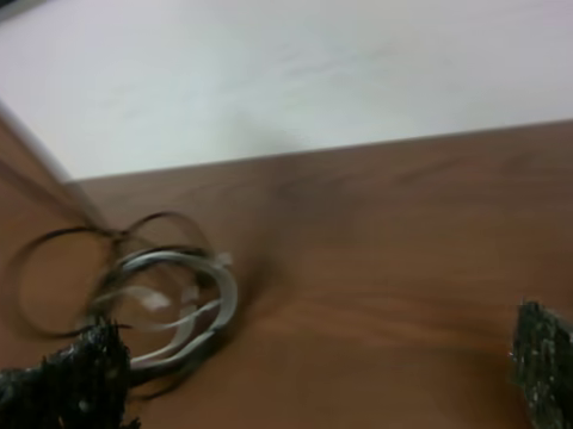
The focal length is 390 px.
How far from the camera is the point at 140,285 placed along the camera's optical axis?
568mm

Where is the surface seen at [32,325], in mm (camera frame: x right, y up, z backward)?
(-375, -166, -594)

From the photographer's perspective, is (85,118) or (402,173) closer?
(402,173)

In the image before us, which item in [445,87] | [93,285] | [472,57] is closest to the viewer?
[472,57]

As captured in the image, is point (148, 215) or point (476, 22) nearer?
point (476, 22)

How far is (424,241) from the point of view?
42.5 cm

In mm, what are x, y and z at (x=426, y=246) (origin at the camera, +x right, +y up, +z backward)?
(155, -35, -417)

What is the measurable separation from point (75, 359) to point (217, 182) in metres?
0.646

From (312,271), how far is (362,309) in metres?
0.087

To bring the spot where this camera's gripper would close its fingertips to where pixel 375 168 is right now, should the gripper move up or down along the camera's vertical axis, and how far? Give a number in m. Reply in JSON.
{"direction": "up", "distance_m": 0.102}

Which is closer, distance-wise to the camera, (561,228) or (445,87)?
(561,228)

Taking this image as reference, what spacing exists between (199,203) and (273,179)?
0.455 ft

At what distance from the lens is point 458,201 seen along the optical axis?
1.472ft

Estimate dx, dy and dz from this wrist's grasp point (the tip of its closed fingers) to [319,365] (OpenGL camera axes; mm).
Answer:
(25, -107, -267)

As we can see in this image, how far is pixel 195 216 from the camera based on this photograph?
65.7 cm

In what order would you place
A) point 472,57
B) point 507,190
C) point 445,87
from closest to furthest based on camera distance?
point 507,190 → point 472,57 → point 445,87

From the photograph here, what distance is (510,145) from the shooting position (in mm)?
488

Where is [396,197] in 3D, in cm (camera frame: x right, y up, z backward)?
(14.5, 2.3, -49.9)

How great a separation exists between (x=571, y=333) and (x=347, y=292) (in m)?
0.347

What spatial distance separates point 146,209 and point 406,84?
20.09 inches

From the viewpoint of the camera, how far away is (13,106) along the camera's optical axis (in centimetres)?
87.1

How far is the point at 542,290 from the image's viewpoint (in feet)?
1.079

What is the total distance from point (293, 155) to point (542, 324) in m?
0.624

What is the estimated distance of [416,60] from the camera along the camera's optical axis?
51.0 cm

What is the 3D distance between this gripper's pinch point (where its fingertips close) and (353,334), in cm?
29.4

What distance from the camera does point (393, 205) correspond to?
0.488 m

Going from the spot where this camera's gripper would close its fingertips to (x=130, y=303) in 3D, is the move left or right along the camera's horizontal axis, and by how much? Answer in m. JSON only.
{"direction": "left", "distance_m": 0.219}
